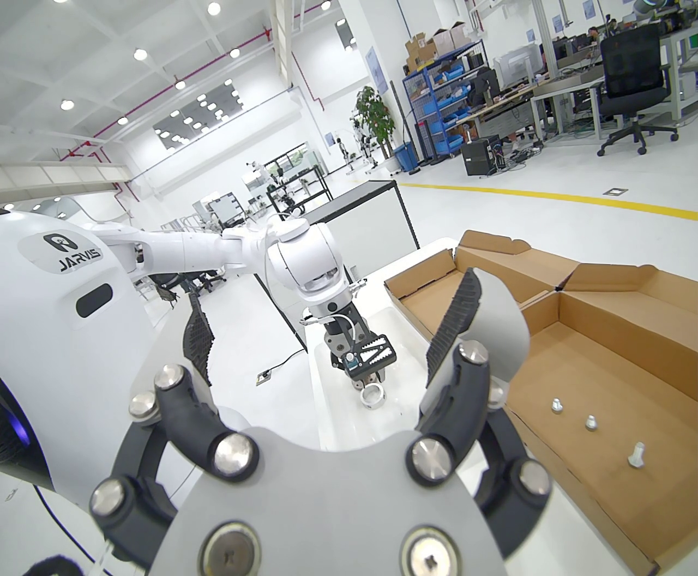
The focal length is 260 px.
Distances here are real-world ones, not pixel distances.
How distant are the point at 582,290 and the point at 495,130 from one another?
4.168 meters

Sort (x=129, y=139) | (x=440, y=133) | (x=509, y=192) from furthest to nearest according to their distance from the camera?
1. (x=129, y=139)
2. (x=440, y=133)
3. (x=509, y=192)

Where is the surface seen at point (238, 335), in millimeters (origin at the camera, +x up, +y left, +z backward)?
(-630, 1111, -2945)

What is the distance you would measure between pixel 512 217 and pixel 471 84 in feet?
8.794

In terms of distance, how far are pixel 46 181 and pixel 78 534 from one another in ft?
19.043

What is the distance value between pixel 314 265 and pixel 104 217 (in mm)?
7570

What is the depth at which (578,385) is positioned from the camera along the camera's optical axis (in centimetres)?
35.7

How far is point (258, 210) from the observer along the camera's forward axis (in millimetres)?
6103

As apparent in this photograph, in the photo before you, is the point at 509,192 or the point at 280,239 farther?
the point at 509,192

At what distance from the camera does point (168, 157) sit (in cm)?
603.6

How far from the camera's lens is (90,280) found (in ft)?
1.055

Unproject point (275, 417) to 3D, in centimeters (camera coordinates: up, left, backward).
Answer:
(-85.3, 38.2, -160.9)

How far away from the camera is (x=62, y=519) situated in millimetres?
1683

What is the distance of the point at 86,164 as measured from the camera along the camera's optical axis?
212.52 inches

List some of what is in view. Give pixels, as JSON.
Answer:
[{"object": "ring", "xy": [372, 394]}]

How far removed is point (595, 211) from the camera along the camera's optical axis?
176.7 cm

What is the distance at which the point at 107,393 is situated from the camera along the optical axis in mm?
310

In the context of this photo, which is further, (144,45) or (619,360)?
(144,45)
